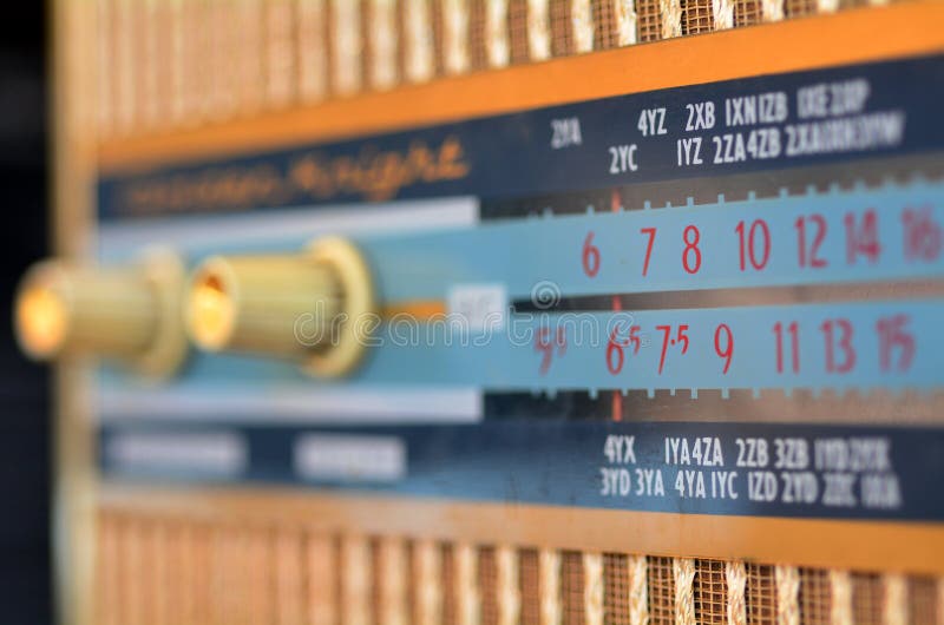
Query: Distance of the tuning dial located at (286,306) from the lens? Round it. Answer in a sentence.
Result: In this image, the depth of the tuning dial located at (286,306) is roughly 13 in.
